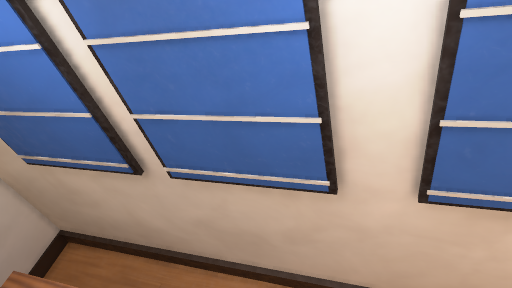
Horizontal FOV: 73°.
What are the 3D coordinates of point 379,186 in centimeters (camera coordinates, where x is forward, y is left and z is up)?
(131.9, -47.4, -16.3)

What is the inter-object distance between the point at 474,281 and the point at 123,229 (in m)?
2.13

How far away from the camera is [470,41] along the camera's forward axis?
782mm

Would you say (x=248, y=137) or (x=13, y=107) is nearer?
(x=248, y=137)

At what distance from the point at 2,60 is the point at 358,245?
1.73 meters

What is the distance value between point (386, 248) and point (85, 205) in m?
1.90

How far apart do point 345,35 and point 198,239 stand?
1.67m

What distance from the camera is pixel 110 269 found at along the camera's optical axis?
263.0 cm

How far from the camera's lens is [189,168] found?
4.946 feet

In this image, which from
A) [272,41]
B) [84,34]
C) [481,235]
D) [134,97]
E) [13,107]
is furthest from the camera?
[13,107]

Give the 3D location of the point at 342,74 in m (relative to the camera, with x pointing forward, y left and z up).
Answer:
(1.006, -0.253, 0.203)

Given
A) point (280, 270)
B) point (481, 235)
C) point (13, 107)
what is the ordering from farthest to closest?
point (280, 270) → point (13, 107) → point (481, 235)

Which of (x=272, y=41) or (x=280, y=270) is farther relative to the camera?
(x=280, y=270)

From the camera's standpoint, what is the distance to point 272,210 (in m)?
1.67

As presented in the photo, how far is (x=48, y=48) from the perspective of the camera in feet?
4.00

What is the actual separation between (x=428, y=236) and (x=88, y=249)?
2.54 m

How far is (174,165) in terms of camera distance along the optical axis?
5.003 ft

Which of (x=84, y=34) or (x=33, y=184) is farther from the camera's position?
(x=33, y=184)

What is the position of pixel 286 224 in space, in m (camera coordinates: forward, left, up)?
(1.732, -0.154, -0.405)

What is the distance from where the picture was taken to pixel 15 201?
2.50m

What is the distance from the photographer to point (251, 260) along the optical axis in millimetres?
2190

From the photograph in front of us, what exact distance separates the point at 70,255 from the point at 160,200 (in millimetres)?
1439

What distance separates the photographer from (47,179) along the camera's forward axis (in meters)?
2.18
